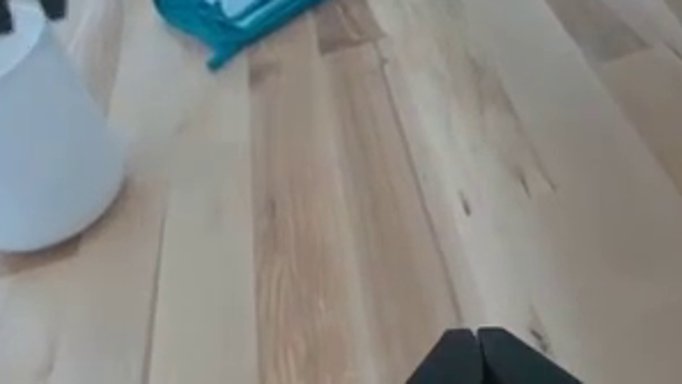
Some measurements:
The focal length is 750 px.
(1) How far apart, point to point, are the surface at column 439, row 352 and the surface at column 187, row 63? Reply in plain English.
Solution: Straight-line distance, the surface at column 439, row 352 to the surface at column 187, row 63: 16.1 inches.
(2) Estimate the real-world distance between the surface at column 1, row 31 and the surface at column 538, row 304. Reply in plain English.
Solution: A straight line from the surface at column 1, row 31 to the surface at column 538, row 304 would be 9.8 inches long.
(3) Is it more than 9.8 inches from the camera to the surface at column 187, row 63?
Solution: yes
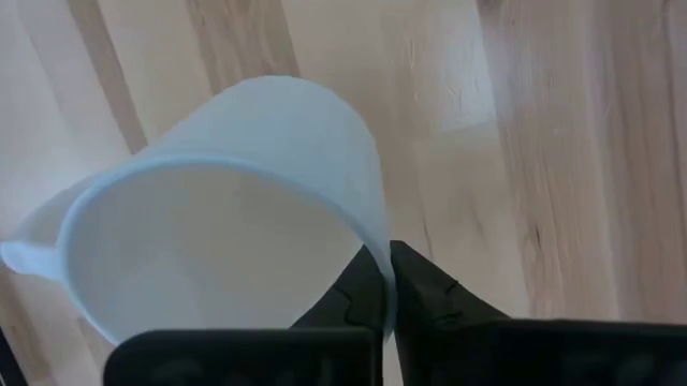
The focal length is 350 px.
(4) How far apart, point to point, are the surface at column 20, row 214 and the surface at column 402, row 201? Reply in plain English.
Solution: Straight-line distance, the surface at column 20, row 214 to the surface at column 402, row 201: 8.8 inches.
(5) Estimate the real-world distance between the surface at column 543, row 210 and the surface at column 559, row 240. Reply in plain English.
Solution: A straight line from the surface at column 543, row 210 to the surface at column 559, row 240 would be 0.7 inches long.
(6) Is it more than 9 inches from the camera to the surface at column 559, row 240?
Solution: no
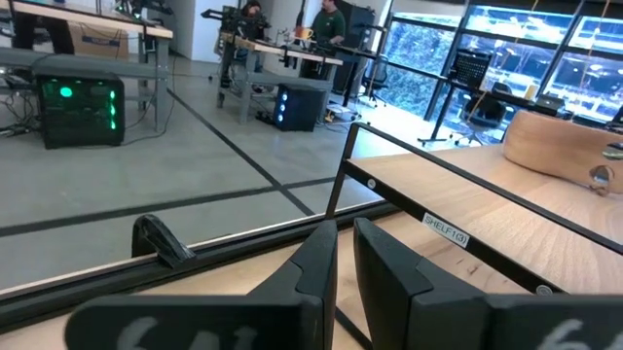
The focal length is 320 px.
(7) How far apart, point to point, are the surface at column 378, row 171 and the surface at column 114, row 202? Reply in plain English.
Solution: Straight-line distance, the surface at column 378, row 171 to the surface at column 114, row 202: 68.8 inches.
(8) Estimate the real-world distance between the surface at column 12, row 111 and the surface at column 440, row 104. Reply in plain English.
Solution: A straight line from the surface at column 12, row 111 to the surface at column 440, row 104 would be 167.5 inches long.
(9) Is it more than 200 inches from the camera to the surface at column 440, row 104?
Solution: no
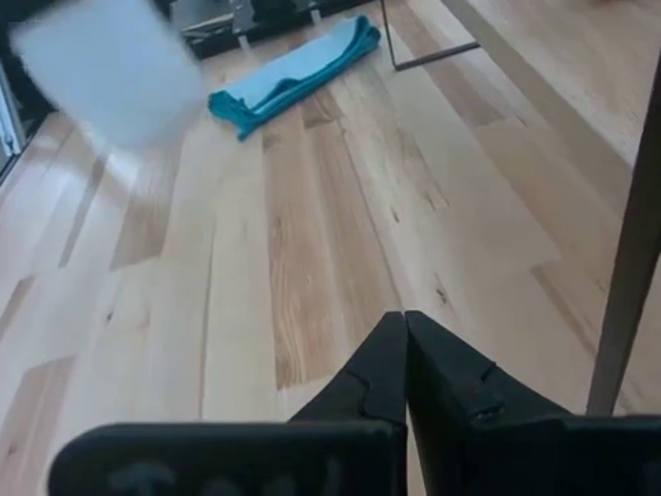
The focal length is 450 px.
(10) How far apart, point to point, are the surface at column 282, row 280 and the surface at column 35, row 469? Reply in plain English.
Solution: Straight-line distance, the surface at column 282, row 280 to the surface at column 35, row 469: 6.8 inches.
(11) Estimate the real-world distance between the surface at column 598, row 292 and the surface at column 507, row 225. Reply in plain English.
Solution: A straight line from the surface at column 598, row 292 to the surface at column 507, row 225 would be 2.7 inches long.
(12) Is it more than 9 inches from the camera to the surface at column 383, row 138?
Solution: yes
